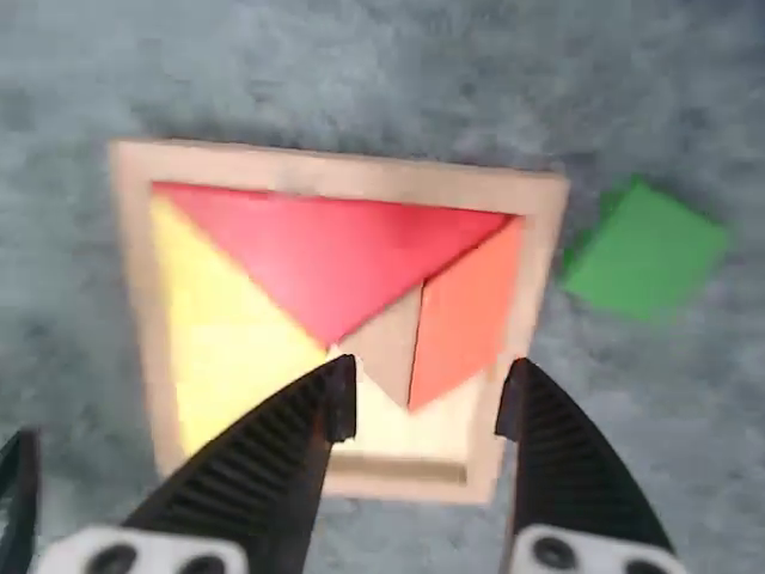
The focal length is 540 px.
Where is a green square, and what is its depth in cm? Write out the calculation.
Position in the image: (646, 251)
Endpoints: (610, 308), (675, 198)
Size in the image = sqrt((675 - 610)^2 + (308 - 198)^2) = 128 px
Real size: about 3.4 cm
Distance from the camera = focal length * real size / size in the image = 540 * 3.4 / 128 = 14.3 cm
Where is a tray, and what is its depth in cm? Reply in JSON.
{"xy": [336, 168], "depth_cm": 14.4}
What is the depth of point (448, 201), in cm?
14.6
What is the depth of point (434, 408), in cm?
18.4
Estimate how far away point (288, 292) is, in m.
0.160
